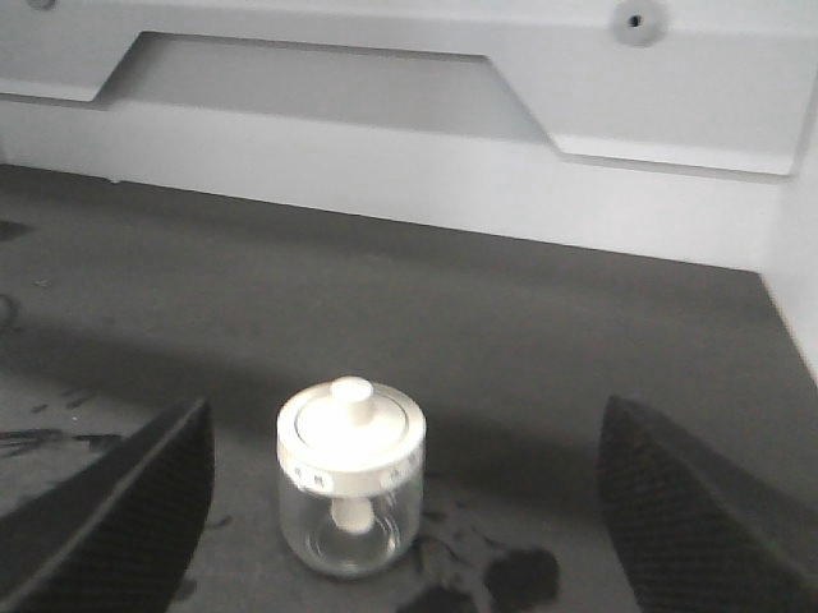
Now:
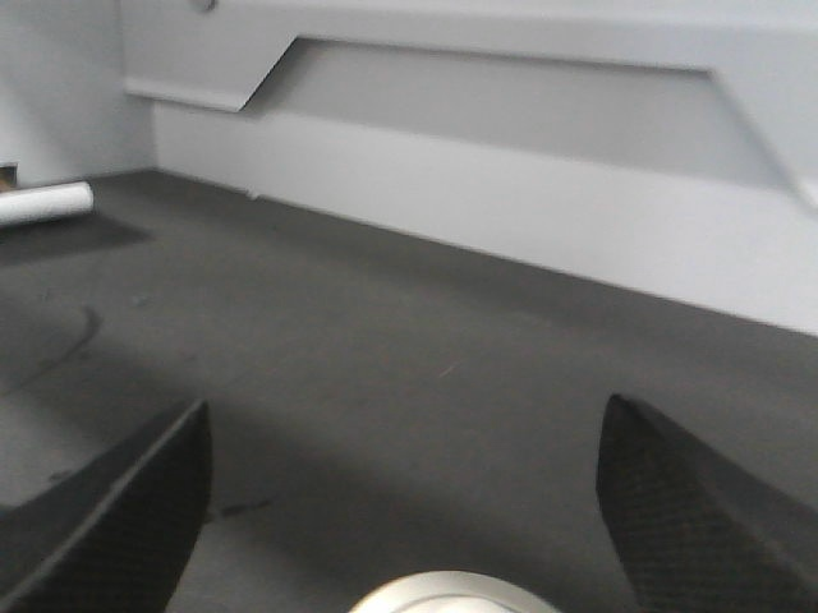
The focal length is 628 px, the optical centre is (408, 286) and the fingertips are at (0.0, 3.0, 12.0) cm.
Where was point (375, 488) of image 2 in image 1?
[280, 381]
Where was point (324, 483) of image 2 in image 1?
[243, 384]
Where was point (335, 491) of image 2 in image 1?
[253, 387]
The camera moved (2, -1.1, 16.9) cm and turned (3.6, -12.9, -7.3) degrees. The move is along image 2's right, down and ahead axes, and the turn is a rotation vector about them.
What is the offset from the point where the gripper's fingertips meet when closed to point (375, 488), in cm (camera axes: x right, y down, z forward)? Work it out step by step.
Match in image 1: (280, 381)
Lens distortion: small
Without the rotation = (280, 381) rotated by (-3.6, 12.9, 7.3) degrees = (409, 411)
Disparity in y = 411 - 488 = -77 px
Pixels from centre = 411 - 286 = 125 px
Depth = (focal length * move down - pixels from centre * move ahead) / disparity = (628 * (-1.1) - 125 * 16.9) / (-77) = (-690.8 - 2112.5) / (-77) = -2803.3 / (-77) = 36.4 cm
Right of the camera = (x - centre x) * depth / focal length = (375 - 408) * 36.4 / 628 = -1.9 cm
Down from the camera = (y - centre y) * depth / focal length = (488 - 286) * 36.4 / 628 = 11.7 cm
Offset = (right, down, depth) - fingertips = (-1.9, 11.7, 36.4) - (0.0, 3.0, 12.0) = (-1.9, 8.7, 24.4) cm
If I closed now, would that point be between the fingertips? no
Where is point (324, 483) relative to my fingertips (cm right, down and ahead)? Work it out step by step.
Match in image 1: (243, 384)
Lens distortion: small
Without the rotation = (243, 384) rotated by (-3.6, 12.9, 7.3) degrees = (374, 408)
Disparity in y = 408 - 483 = -75 px
Pixels from centre = 408 - 286 = 122 px
Depth = (focal length * move down - pixels from centre * move ahead) / disparity = (628 * (-1.1) - 122 * 16.9) / (-75) = (-690.8 - 2061.8) / (-75) = -2752.6 / (-75) = 36.7 cm
Right of the camera = (x - centre x) * depth / focal length = (324 - 408) * 36.7 / 628 = -4.9 cm
Down from the camera = (y - centre y) * depth / focal length = (483 - 286) * 36.7 / 628 = 11.5 cm
Offset = (right, down, depth) - fingertips = (-4.9, 11.5, 36.7) - (0.0, 3.0, 12.0) = (-4.9, 8.5, 24.7) cm
If I closed now, would that point be between the fingertips? no
